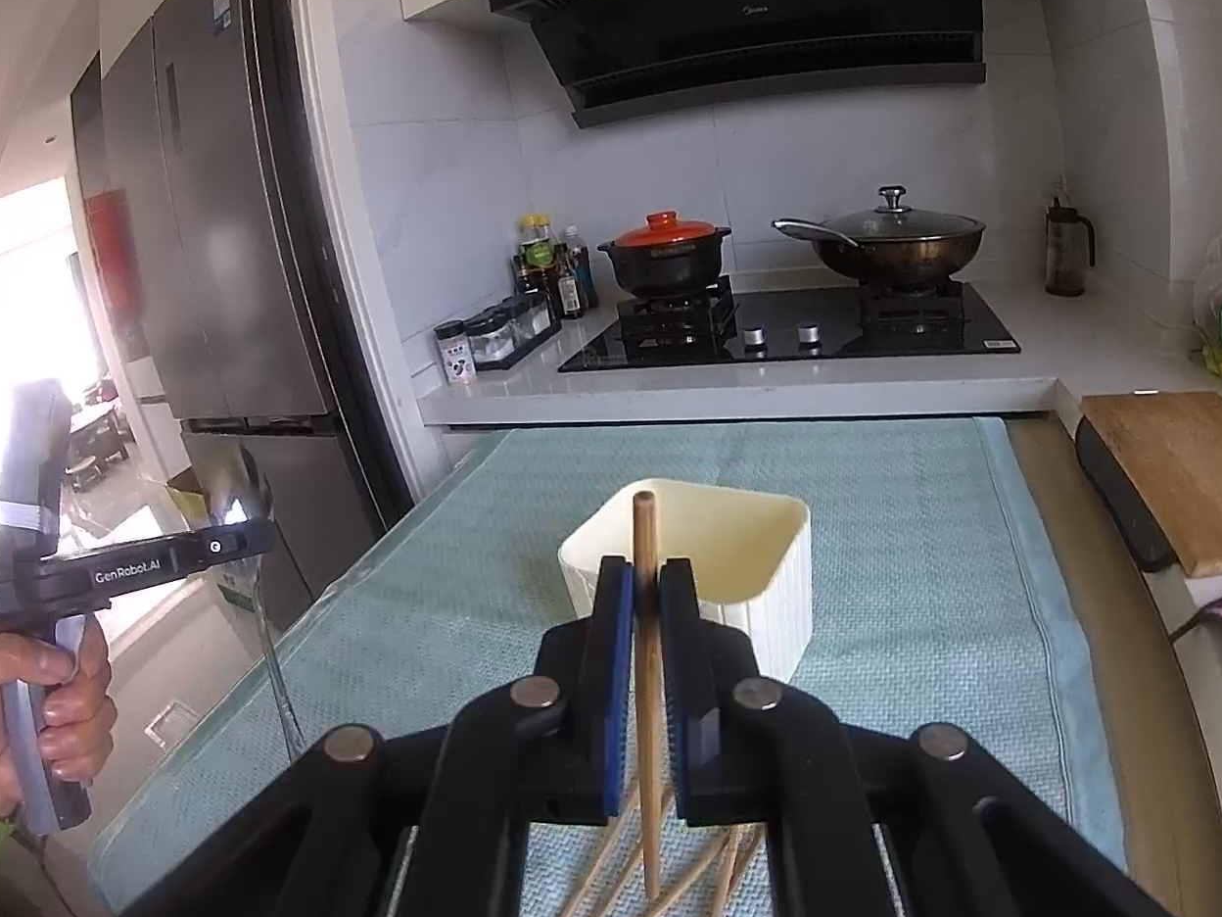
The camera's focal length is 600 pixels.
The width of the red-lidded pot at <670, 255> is 21.9 cm.
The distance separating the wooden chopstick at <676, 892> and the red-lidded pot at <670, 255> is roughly 95.7 cm.
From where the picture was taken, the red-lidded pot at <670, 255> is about 104.8 cm away.
